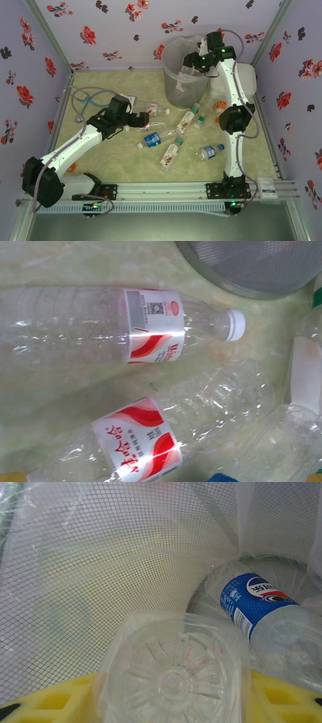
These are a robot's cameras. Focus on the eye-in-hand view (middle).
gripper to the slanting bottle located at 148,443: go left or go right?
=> left
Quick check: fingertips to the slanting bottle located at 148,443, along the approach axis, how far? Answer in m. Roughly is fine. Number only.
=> 0.09
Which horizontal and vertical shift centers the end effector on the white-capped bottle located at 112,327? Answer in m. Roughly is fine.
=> 0.04 left; 0.00 up
